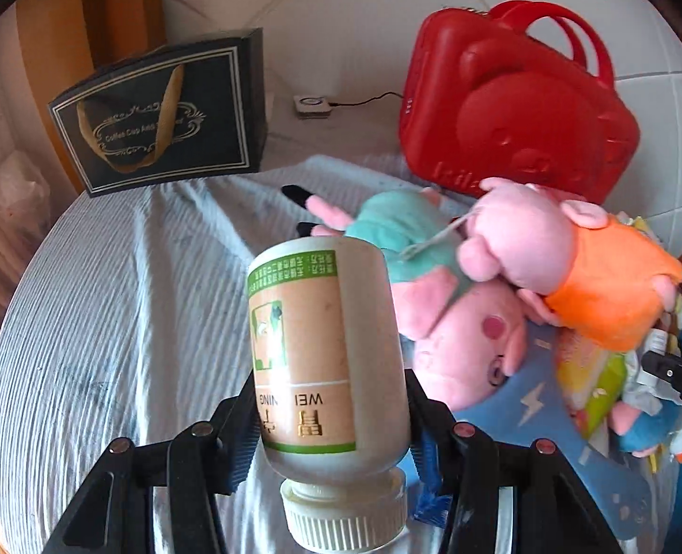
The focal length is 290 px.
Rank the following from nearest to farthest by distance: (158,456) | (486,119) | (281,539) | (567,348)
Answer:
(158,456) < (281,539) < (567,348) < (486,119)

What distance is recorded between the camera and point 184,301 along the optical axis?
0.223m

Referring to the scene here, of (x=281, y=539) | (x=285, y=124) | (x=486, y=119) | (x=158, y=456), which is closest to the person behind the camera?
(x=158, y=456)

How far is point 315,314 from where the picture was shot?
0.263 ft

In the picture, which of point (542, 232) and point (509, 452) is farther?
point (542, 232)

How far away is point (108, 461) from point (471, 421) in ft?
0.571

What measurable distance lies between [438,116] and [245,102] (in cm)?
20.4

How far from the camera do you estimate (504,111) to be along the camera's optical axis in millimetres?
219

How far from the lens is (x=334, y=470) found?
0.068m

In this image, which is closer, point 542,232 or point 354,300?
point 354,300

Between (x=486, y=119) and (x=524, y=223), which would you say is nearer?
(x=524, y=223)

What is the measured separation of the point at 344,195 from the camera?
32.0 cm

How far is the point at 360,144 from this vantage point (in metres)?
0.400

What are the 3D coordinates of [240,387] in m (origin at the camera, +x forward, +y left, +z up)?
(0.187, 0.072, -0.078)

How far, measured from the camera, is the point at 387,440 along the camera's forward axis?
0.239ft

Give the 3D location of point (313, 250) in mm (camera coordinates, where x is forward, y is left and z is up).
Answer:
(88, 8, 8)

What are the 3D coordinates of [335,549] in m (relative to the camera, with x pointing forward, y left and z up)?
(0.058, 0.001, -0.081)

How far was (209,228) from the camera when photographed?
0.275 metres

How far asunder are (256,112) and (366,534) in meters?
0.387

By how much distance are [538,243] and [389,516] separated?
0.164m

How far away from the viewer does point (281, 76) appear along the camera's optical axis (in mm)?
457

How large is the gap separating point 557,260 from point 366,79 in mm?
480

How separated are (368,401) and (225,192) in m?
0.302
